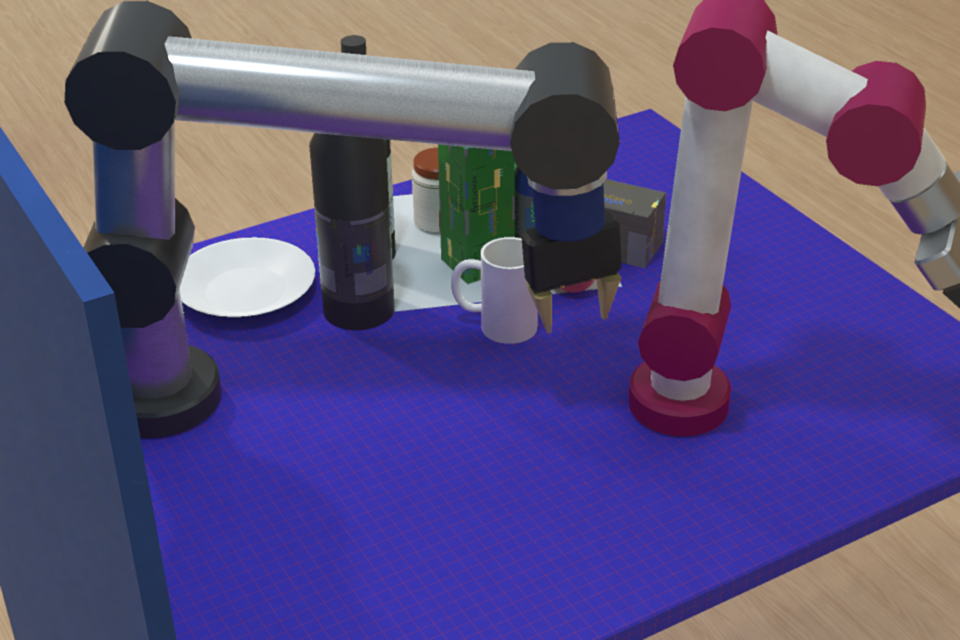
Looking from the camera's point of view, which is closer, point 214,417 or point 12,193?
point 12,193

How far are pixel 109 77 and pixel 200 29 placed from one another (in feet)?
9.795

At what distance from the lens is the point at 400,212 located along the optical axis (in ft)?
6.788

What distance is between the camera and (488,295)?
1.797 meters

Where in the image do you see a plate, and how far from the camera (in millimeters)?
(245,277), 1937 millimeters

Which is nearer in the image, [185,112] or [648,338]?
[185,112]

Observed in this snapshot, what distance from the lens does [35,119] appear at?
3.902m

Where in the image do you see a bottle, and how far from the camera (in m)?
(353,229), 1.765 m

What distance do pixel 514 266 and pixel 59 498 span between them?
68.8 centimetres

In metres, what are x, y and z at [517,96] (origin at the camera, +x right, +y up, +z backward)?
(0.037, 0.218, -1.492)

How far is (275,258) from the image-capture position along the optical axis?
6.423ft

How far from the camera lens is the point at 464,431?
1691 mm

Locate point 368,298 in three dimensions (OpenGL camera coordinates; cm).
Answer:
(-13.3, 2.6, -182.4)

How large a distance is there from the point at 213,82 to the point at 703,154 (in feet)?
1.575

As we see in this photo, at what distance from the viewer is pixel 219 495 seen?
1.609m

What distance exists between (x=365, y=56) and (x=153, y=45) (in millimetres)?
204

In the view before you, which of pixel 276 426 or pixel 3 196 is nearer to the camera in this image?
pixel 3 196

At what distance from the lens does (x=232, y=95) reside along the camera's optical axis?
4.836ft

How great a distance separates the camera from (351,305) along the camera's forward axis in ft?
5.994
